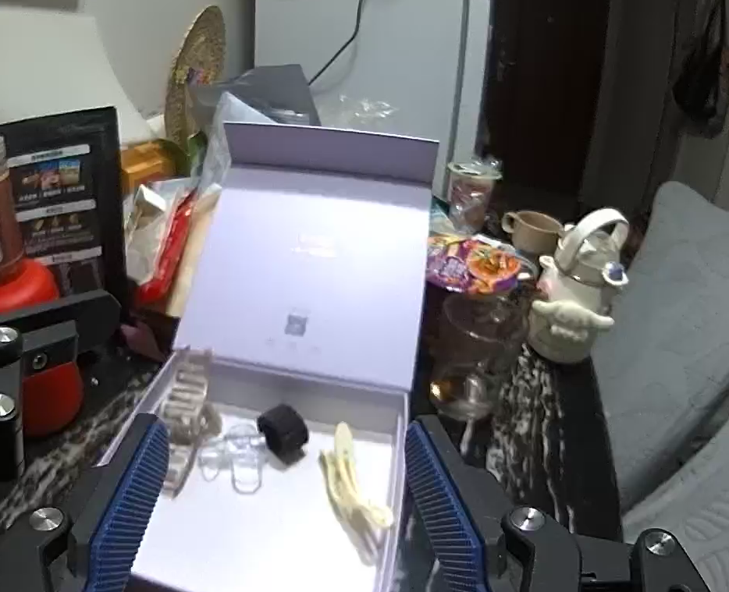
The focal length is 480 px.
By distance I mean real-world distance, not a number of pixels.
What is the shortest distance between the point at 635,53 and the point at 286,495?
354.8cm

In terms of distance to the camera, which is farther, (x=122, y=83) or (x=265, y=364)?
(x=122, y=83)

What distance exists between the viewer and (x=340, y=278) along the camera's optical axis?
1.493 feet

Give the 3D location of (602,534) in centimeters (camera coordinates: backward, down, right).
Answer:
(-36.4, 21.3, 22.6)

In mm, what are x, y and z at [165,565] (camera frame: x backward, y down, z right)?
(-296, 203, -141)

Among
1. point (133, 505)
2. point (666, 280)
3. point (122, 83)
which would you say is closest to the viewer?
point (133, 505)

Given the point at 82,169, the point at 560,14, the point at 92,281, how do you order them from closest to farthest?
the point at 82,169 → the point at 92,281 → the point at 560,14

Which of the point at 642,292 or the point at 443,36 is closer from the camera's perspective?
the point at 642,292

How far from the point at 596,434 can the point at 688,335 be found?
0.305 meters

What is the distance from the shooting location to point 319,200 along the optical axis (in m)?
0.489

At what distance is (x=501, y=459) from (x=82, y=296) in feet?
1.354

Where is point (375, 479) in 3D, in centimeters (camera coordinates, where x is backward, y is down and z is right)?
(-39.8, 15.9, 1.3)

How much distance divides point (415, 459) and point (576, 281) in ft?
1.516

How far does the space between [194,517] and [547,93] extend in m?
3.812

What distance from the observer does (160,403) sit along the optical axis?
0.397 metres

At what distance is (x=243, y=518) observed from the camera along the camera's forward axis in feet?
1.135

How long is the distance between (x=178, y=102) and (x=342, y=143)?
1.011ft

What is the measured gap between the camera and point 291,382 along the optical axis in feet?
1.388

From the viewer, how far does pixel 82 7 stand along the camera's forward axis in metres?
0.525

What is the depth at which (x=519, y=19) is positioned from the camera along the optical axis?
311.7 cm

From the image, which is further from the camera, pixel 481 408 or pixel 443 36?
pixel 443 36

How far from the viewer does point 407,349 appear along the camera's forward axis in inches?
16.96

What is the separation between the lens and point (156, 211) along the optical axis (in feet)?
1.617
